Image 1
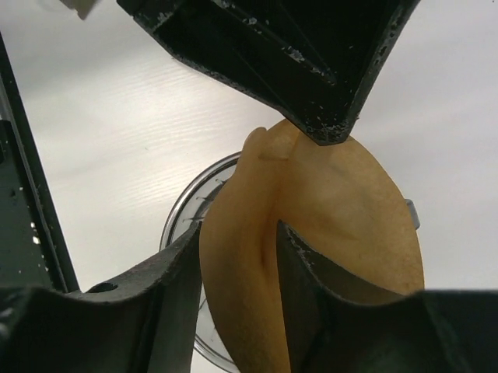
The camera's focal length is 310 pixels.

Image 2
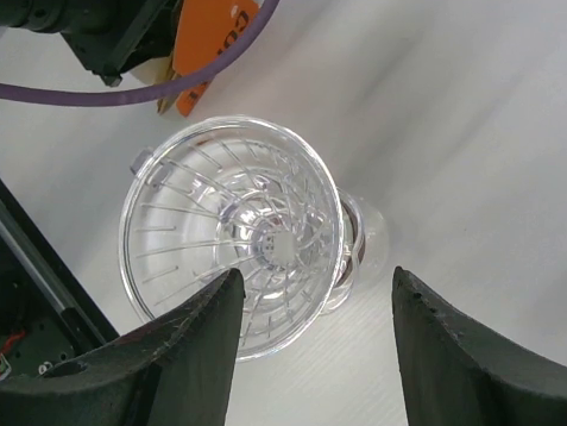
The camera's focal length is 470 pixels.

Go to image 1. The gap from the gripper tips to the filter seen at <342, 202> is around 50 millimetres.
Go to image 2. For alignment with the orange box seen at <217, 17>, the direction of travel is left.
